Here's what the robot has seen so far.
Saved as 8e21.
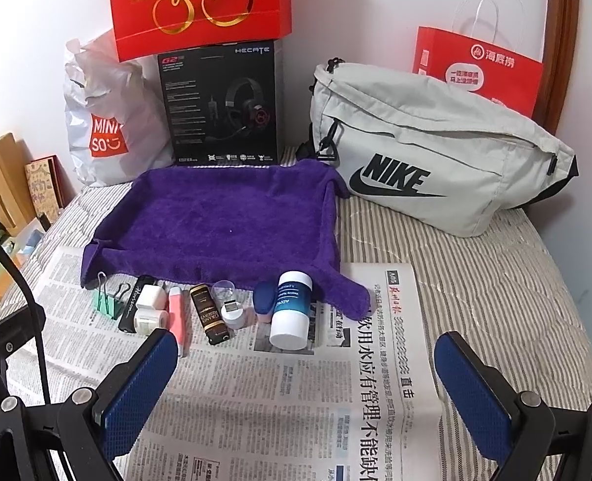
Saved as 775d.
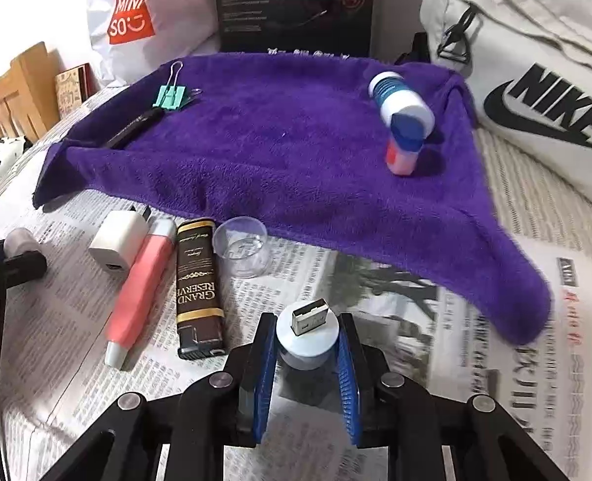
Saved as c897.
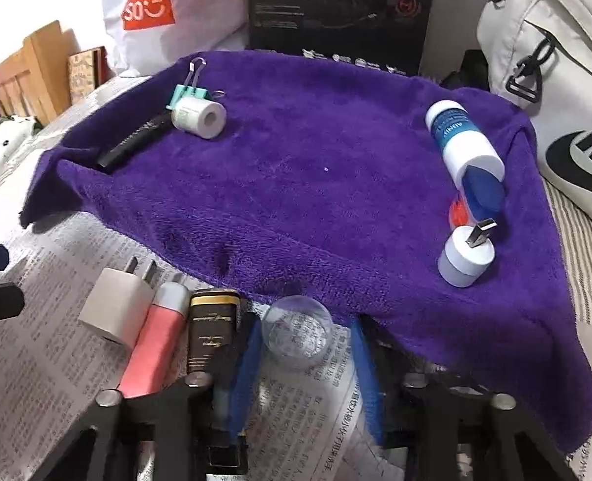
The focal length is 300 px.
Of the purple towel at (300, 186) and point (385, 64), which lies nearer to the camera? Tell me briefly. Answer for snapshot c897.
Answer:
The purple towel at (300, 186) is nearer.
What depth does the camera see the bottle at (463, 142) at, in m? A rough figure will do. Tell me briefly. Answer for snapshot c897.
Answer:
About 0.16m.
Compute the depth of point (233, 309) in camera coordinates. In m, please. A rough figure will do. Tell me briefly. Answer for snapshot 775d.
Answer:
I'd say 0.14m.
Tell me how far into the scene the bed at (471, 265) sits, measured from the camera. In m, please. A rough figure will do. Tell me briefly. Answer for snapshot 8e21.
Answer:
About 0.36m from the camera.
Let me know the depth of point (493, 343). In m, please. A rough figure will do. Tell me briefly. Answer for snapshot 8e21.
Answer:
Estimated at 0.27m.
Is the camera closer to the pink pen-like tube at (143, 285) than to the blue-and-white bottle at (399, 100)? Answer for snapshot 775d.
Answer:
Yes
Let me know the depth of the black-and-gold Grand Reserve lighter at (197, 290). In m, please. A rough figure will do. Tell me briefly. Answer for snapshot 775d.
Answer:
0.14m, roughly.
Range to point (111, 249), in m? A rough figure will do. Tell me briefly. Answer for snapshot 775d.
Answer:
Its depth is about 0.13m.
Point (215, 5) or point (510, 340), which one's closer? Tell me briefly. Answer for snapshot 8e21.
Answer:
Point (510, 340) is closer.
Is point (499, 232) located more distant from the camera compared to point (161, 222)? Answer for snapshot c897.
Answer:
Yes
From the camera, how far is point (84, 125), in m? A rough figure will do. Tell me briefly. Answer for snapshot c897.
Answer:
The camera is 0.19m from point (84, 125).
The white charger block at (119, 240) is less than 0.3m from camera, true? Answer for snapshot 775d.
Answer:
Yes
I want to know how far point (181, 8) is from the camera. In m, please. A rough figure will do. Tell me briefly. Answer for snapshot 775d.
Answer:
Its depth is about 0.29m.
